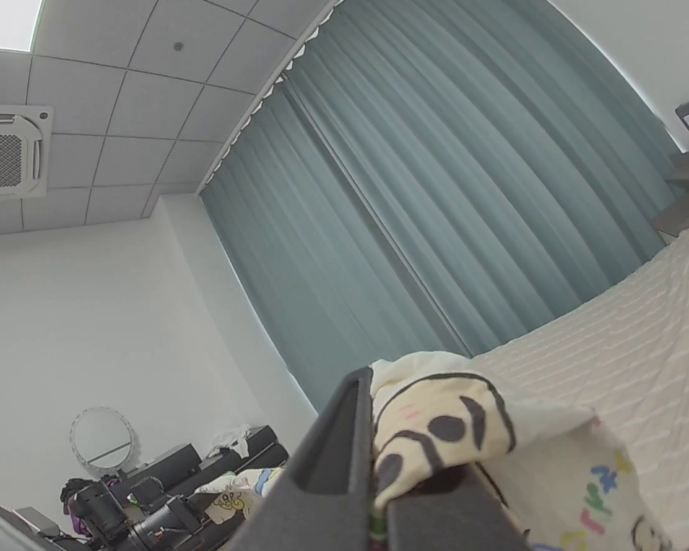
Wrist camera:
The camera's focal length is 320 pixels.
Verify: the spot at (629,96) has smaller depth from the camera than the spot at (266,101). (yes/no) yes
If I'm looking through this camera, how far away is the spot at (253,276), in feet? approximately 10.0 ft
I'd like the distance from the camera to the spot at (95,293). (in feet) approximately 8.3 ft
